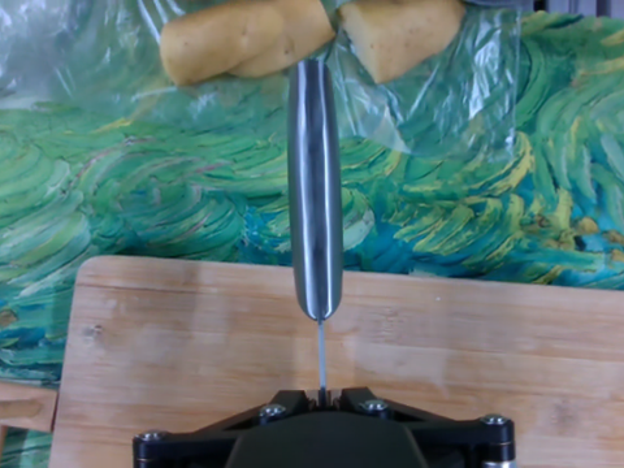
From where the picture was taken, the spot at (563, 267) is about 33.6 centimeters away.
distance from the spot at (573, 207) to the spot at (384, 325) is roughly 13.6 centimeters
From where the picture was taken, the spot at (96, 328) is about 32.0 centimeters away.
